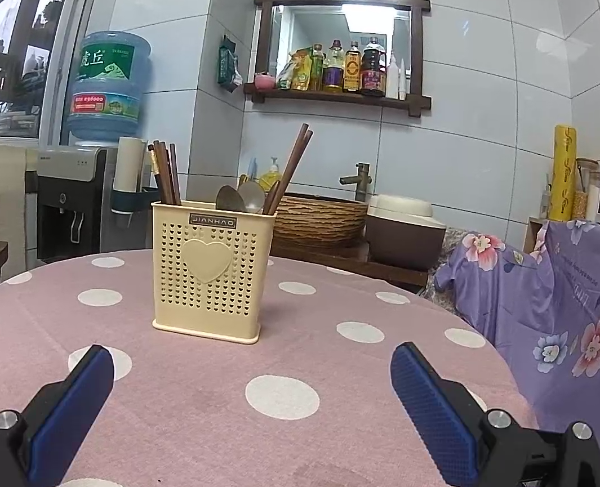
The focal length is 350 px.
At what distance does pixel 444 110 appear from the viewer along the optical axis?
124.4 centimetres

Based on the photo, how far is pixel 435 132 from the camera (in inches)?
49.95

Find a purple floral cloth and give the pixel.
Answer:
(591, 334)

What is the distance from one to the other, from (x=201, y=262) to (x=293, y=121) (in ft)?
3.784

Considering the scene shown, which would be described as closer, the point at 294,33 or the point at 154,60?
the point at 154,60

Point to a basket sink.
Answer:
[320,219]

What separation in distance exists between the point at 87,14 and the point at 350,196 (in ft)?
4.347

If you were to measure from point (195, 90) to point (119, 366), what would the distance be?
1.009 meters

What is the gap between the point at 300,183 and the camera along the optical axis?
1427 millimetres

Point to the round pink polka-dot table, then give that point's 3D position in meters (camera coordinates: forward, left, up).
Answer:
(208,424), at (0.244, 0.070, -0.146)

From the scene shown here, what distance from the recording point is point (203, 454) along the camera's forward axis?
20.9 cm

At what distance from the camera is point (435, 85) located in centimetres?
123.4

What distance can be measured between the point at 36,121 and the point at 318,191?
1.153m

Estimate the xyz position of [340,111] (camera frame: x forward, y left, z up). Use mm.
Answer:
(1346, -175, 537)

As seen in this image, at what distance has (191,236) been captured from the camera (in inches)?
14.50

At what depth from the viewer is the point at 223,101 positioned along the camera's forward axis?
4.068 feet

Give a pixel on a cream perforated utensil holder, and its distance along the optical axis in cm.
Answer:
[212,269], 37.7 cm

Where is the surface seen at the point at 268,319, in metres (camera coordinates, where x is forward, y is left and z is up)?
(0.476, 0.043, -0.106)

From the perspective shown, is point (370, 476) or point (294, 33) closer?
point (370, 476)

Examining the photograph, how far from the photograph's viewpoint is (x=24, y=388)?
0.694ft

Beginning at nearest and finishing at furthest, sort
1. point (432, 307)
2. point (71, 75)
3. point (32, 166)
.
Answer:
point (432, 307), point (32, 166), point (71, 75)
